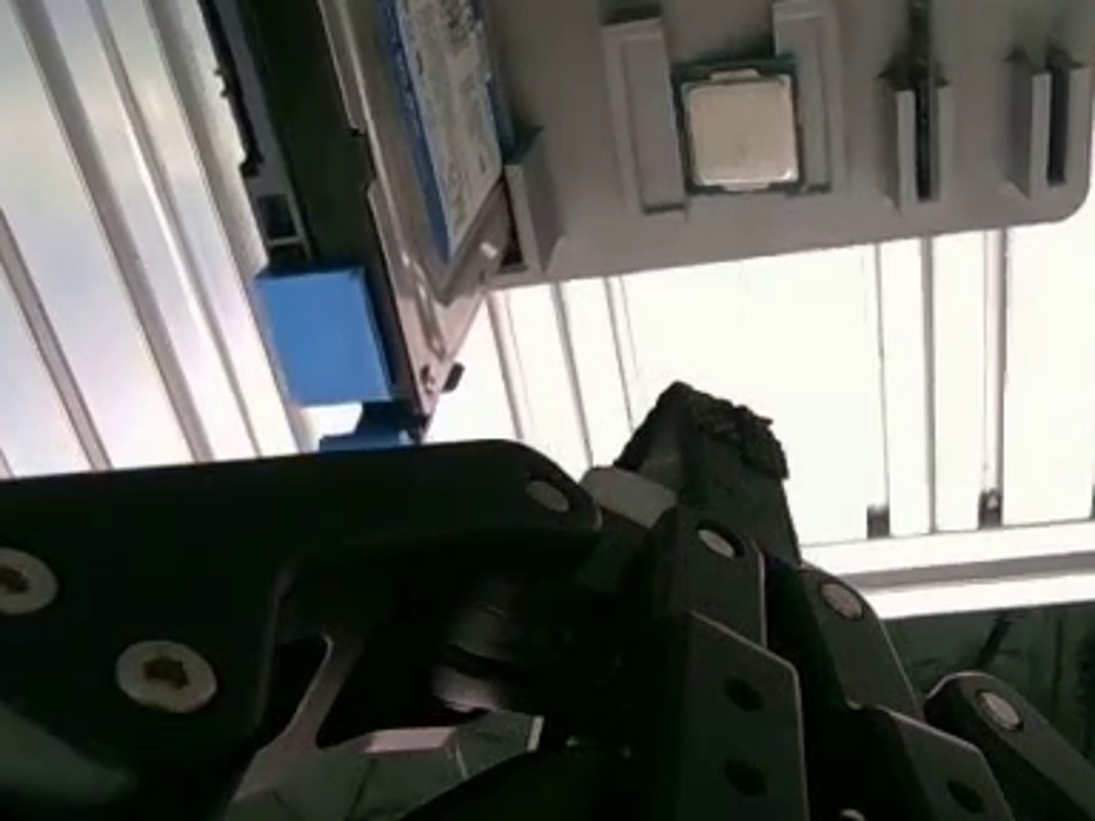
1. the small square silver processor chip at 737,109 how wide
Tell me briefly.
Close to 1.2 inches.
